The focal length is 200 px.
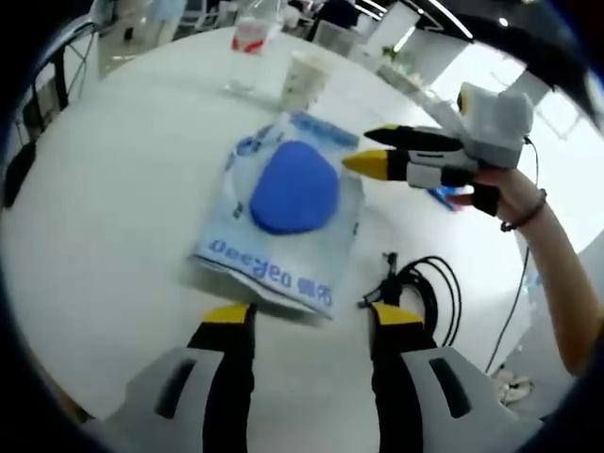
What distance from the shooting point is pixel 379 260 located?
7.40 inches

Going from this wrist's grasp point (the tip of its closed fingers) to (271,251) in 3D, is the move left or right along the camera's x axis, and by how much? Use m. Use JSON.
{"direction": "left", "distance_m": 0.025}

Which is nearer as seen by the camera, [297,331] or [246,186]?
[297,331]

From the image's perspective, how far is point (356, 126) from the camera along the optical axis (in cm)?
30.7

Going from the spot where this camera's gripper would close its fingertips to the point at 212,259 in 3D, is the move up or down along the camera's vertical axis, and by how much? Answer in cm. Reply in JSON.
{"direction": "up", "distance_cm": 2.9}

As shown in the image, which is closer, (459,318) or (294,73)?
(459,318)

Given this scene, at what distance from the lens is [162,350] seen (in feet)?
0.257

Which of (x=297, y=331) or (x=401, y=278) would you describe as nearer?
(x=297, y=331)

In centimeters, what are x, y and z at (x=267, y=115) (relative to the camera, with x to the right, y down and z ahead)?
(-5.3, -13.2, 22.2)

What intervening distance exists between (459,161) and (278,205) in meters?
0.166

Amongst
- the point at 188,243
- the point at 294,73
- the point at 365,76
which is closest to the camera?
the point at 188,243

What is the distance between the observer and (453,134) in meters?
0.162

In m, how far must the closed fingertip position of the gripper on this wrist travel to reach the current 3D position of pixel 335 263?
0.049

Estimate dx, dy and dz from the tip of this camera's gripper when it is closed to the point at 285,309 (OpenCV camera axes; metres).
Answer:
(-0.015, 0.011, 0.005)

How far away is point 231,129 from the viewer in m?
0.186

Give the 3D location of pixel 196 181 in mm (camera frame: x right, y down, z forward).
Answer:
(-93, -32, 143)

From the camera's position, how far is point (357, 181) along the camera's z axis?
8.26 inches

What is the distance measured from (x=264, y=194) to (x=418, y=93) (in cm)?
324.9

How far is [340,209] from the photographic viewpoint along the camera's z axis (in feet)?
0.607

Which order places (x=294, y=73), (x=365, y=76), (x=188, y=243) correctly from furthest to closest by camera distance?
1. (x=365, y=76)
2. (x=294, y=73)
3. (x=188, y=243)

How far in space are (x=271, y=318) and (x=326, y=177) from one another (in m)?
0.135

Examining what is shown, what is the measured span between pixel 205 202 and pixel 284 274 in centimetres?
8.2

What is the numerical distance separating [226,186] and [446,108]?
2747 mm

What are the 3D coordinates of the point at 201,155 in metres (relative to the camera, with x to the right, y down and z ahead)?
(-0.099, -0.060, 0.157)

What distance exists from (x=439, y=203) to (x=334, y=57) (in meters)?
0.729

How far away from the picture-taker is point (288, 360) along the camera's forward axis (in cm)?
11.1

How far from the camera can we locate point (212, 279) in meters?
0.117
